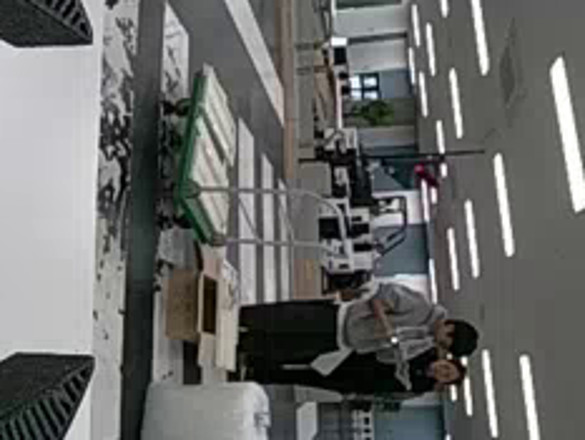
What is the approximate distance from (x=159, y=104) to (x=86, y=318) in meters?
2.429

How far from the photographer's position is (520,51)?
5.652 meters

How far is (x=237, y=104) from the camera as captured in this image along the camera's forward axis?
4.628 meters

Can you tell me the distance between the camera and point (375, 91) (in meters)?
10.960

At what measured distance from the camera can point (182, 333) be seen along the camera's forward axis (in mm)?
2783

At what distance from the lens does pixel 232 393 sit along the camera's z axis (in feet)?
7.906

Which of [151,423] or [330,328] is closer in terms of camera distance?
[151,423]

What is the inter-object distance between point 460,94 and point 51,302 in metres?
9.320

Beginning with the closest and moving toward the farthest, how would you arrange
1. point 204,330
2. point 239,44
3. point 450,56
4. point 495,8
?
point 204,330, point 239,44, point 495,8, point 450,56

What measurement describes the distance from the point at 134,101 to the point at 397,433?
37.011ft

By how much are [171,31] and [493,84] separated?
5101mm

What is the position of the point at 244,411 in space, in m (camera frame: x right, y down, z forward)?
(-0.205, 0.813, 2.360)

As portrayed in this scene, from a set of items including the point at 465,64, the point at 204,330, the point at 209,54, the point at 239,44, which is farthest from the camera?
the point at 465,64

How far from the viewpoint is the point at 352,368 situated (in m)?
3.919

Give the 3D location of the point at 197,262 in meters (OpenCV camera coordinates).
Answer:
(-0.582, 0.258, 3.336)

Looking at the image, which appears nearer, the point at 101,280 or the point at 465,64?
the point at 101,280

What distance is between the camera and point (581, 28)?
4.078 meters

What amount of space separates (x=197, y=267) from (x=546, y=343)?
397.2 cm

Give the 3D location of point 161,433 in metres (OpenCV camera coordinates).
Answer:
(-0.559, 0.912, 2.364)

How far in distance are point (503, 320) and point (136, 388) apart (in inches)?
240.60

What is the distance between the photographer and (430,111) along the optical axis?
997.0 cm

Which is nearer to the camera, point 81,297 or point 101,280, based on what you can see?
point 81,297

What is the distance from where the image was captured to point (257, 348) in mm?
3482
